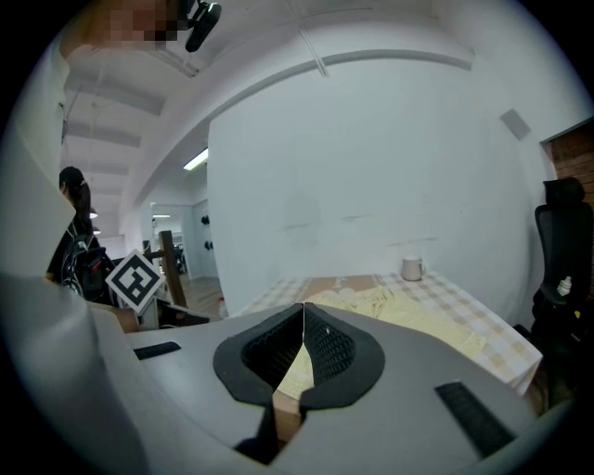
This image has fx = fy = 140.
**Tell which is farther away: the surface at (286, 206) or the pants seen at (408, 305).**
The surface at (286, 206)

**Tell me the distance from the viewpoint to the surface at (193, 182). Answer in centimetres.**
Approx. 285.5 cm

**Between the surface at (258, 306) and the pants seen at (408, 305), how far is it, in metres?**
Approx. 0.520 m

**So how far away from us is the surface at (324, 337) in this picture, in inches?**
Approx. 2.8 in

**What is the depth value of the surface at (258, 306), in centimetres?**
Approx. 49.7 cm

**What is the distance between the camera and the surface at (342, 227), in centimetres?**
Approx. 66.6 cm

